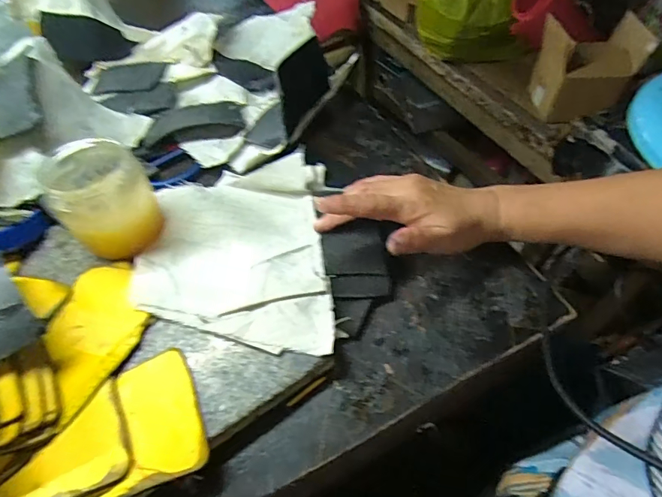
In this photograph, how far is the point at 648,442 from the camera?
238 millimetres

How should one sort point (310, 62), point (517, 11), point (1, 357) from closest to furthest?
point (1, 357), point (310, 62), point (517, 11)

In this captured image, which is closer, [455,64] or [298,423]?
[298,423]

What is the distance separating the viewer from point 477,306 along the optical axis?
0.355 m

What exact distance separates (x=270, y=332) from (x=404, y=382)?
0.108m

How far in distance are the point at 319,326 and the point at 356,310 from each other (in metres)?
0.040

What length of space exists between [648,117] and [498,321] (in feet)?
1.485

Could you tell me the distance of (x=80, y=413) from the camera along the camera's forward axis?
0.296 meters

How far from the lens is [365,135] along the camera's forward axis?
1.641 ft

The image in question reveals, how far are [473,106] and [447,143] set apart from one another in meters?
0.268

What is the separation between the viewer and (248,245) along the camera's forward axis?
385 millimetres

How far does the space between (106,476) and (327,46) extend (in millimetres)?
1144

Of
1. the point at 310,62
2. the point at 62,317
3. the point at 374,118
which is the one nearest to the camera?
the point at 62,317

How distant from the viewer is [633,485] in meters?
0.231

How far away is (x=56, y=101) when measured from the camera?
0.467 m

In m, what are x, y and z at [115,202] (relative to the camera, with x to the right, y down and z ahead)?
(-0.173, -0.037, 0.344)

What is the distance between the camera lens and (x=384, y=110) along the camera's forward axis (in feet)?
4.899

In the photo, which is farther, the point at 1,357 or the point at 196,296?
the point at 196,296

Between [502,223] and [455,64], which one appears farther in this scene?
[455,64]

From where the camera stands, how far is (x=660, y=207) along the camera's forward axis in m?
0.315

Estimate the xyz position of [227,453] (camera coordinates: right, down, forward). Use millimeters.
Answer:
(-72, 144, 300)

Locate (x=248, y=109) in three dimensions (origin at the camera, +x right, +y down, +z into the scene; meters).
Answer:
(-0.104, -0.174, 0.535)

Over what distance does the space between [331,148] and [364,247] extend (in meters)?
0.159
